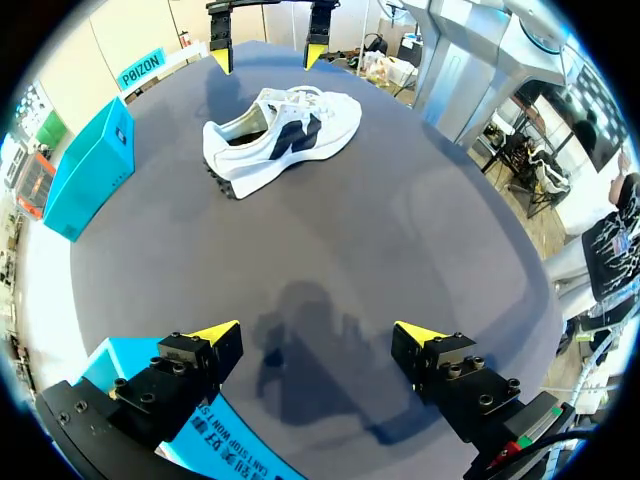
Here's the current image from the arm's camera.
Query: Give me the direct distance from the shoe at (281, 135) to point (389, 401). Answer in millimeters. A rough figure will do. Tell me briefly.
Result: About 393 mm apart.
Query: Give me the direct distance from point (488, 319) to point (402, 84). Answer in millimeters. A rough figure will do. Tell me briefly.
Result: About 2432 mm apart.
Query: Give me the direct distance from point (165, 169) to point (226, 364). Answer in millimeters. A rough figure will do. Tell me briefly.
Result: About 432 mm apart.
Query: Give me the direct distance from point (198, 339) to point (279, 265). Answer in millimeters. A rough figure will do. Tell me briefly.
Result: About 207 mm apart.
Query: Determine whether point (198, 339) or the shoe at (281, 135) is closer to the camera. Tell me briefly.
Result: Point (198, 339) is in front.
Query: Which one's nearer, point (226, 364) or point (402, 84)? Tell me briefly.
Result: Point (226, 364) is nearer.
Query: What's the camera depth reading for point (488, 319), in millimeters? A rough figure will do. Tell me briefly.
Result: Somewhere near 251 mm.
